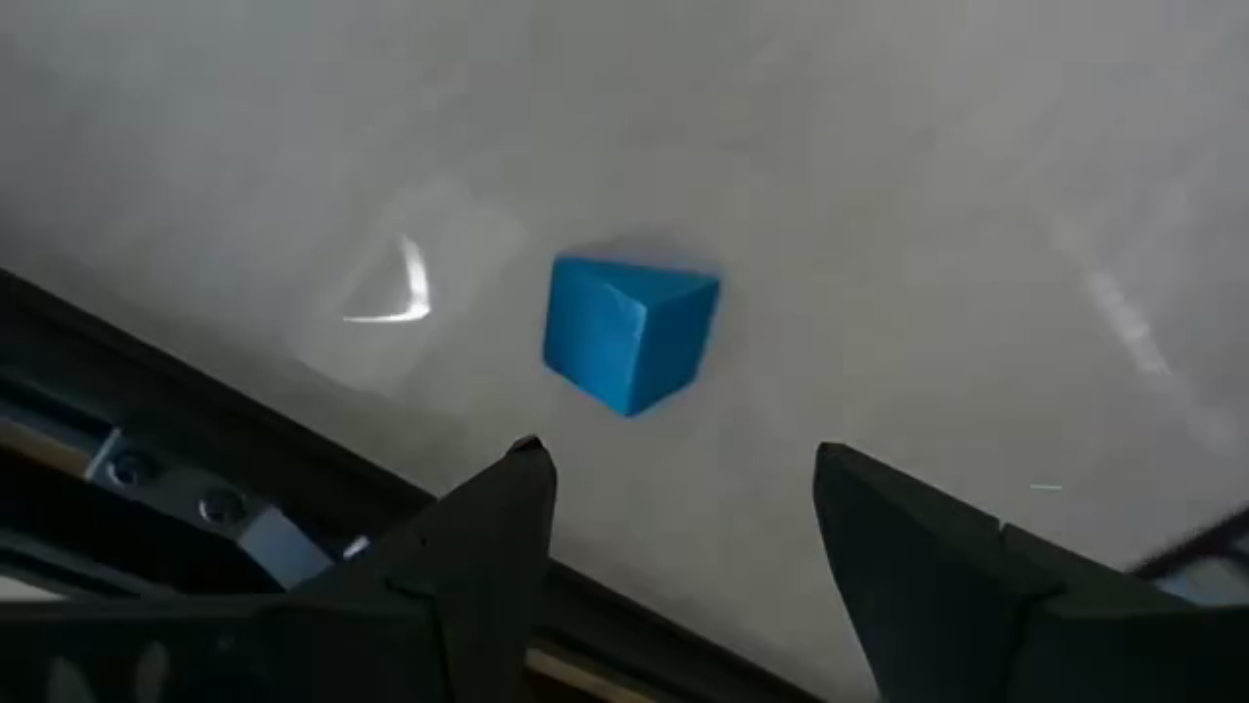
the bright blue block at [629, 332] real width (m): 0.042
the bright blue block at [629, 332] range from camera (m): 0.153
